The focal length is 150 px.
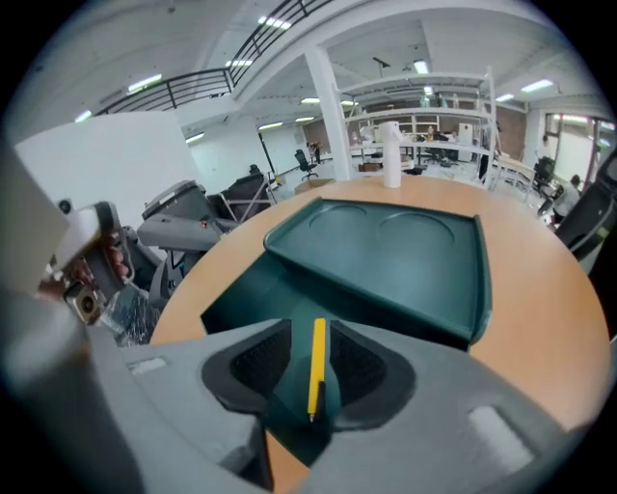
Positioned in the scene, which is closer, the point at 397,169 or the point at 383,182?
the point at 397,169

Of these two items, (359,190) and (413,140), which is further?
(413,140)

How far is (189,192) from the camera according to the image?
2.967 ft

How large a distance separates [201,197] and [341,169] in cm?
202.5

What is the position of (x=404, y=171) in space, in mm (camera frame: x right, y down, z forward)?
(1347, -1085, 1735)

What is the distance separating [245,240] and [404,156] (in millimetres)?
2409

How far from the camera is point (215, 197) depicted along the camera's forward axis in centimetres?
113.7

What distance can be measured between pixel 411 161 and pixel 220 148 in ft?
15.30

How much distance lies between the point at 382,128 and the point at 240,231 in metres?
0.53

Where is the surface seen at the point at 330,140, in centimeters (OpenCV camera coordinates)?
(30.7, -163.9, 193.7)

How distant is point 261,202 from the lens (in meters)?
1.40

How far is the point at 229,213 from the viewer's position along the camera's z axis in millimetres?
1200

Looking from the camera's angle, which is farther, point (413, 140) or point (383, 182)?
point (413, 140)

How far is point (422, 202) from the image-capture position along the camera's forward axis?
305 millimetres

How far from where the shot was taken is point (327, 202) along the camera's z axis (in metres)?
0.25

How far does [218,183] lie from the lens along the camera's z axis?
11.989 feet

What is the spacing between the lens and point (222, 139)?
3.28 metres

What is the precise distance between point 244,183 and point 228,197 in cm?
19.7

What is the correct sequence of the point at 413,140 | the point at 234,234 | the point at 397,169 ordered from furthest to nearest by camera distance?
the point at 413,140 → the point at 234,234 → the point at 397,169

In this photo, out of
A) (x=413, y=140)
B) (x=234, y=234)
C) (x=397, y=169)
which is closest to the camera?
(x=397, y=169)

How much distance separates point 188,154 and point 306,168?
13.947 ft

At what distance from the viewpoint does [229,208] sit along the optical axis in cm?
116.3

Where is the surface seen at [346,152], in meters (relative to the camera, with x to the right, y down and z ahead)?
(0.557, -1.443, 1.973)
